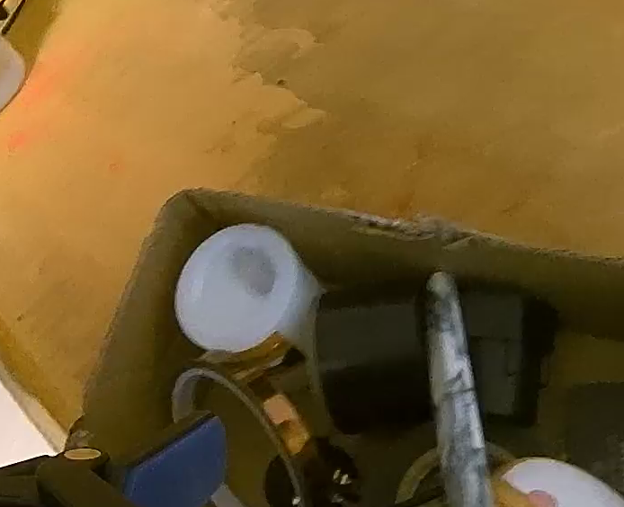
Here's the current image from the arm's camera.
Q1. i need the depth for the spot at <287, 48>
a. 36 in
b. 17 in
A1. b

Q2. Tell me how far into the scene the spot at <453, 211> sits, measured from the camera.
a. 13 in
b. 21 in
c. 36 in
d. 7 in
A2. a

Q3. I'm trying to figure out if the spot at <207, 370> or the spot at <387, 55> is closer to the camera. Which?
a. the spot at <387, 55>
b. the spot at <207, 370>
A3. b

